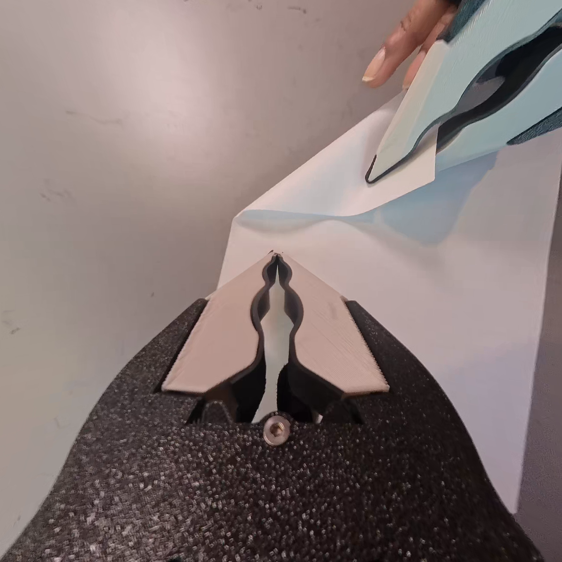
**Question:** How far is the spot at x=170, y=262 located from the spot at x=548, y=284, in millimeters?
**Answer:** 257 mm

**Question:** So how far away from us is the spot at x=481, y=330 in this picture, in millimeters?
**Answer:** 159 mm

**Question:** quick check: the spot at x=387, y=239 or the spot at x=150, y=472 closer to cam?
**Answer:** the spot at x=150, y=472

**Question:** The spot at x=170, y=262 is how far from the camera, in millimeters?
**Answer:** 156 mm

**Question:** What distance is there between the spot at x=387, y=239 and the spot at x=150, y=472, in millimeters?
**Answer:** 165 mm

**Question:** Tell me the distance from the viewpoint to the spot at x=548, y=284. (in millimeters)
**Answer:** 162 mm

